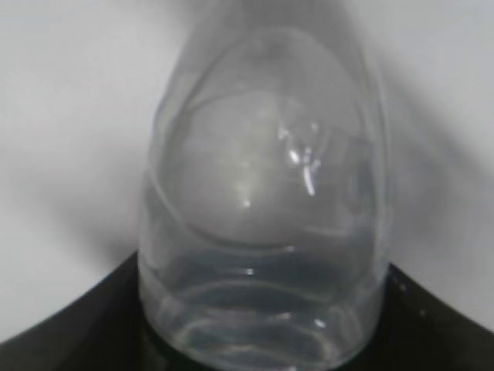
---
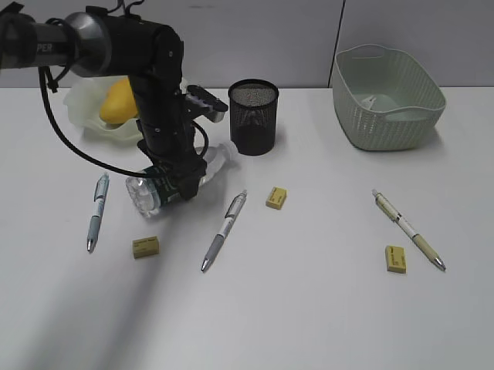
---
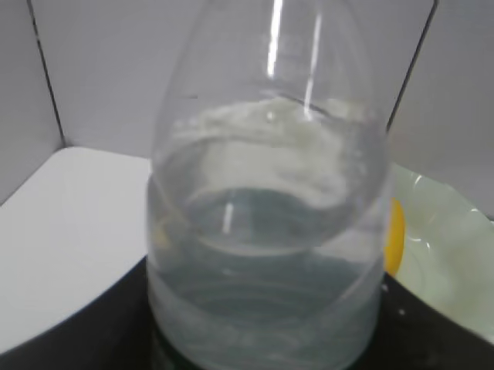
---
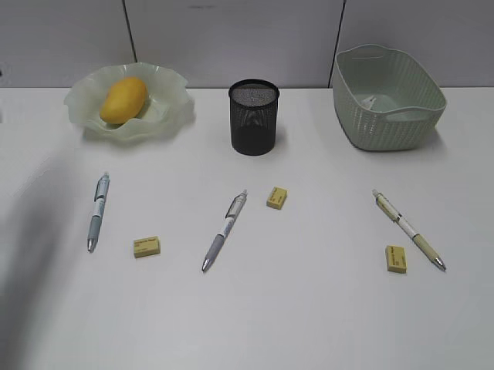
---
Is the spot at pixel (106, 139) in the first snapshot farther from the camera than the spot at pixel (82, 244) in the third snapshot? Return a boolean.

False

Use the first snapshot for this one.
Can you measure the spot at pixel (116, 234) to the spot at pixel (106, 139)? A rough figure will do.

3 cm

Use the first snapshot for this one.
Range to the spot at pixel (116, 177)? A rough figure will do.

12 cm

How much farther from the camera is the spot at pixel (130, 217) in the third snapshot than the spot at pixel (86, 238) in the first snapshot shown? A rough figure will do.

28 cm

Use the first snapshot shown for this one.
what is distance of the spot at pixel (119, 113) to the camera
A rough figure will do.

12 cm

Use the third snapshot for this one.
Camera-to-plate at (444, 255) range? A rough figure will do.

39 cm

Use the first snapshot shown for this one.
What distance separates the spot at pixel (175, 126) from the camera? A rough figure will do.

12 cm

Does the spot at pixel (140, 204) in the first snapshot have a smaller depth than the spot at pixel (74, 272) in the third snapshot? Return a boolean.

True

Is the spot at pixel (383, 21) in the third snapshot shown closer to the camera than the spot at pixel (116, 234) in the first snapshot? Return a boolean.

False

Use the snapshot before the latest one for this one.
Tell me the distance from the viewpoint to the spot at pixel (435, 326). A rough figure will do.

7 cm

